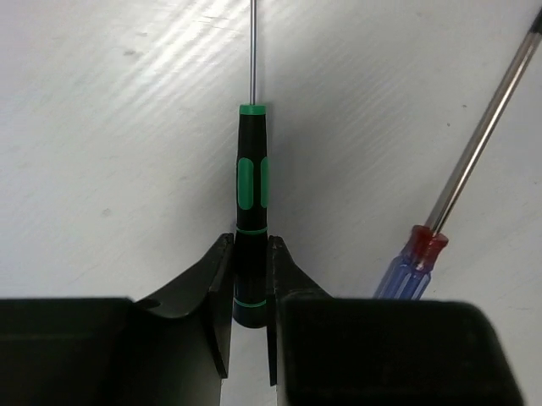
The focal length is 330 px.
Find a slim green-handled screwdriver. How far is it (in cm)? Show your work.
Pixel: (252, 188)
Edges: (237, 163), (267, 164)
Apparent size = √((267 - 237)² + (164 - 163)²) = 30 px
Real size ≈ 1.2 cm
Depth = focal length × real size / apparent size = 330 × 1.2 / 30 = 13.2 cm
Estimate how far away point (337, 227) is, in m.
0.158
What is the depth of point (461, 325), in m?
0.032
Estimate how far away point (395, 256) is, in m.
0.165
